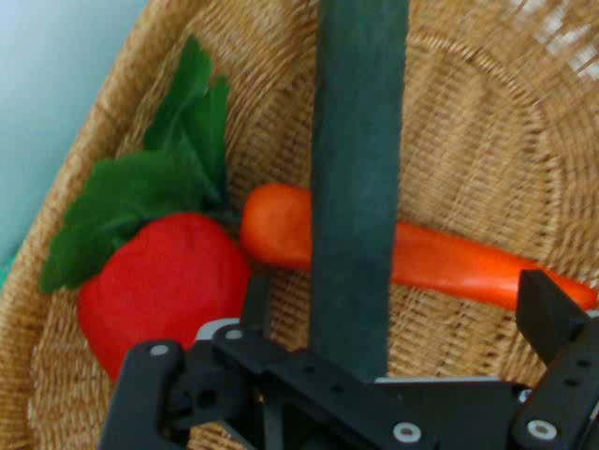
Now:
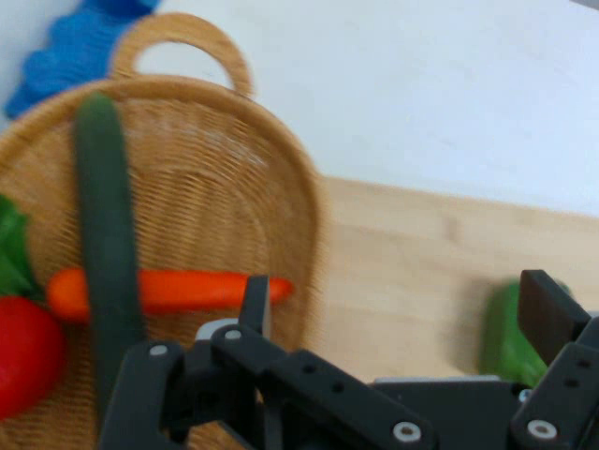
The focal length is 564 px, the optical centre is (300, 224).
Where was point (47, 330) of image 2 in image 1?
[236, 276]
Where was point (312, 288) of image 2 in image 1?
out of view
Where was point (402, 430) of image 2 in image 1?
on the gripper
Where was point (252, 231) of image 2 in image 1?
[546, 180]
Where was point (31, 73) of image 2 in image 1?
out of view
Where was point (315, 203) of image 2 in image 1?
out of view
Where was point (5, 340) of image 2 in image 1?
[180, 287]
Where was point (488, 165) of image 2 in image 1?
out of view
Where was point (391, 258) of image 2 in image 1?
out of view
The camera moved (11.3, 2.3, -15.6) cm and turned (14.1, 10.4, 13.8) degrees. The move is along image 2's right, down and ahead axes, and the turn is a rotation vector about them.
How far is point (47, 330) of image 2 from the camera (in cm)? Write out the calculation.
In image 1: (236, 276)
Lens distortion: small
Without the rotation = (236, 276) rotated by (-14.1, -10.4, -13.8) degrees = (156, 455)
Shift in y = 455 − 330 = 125 px
Pixels from centre = 455 − 224 = 231 px
Depth = (focal length × move down − pixels from centre × move ahead) ÷ shift = (564 × 2.3 − 231 × (-15.6)) ÷ 125 = (1297.2 − (-3603.6)) ÷ 125 = 4900.8 ÷ 125 = 39.2 cm
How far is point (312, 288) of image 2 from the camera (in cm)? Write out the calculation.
In image 1: out of view, so can't triangulate
Depth by eye ≈ 39.8 cm
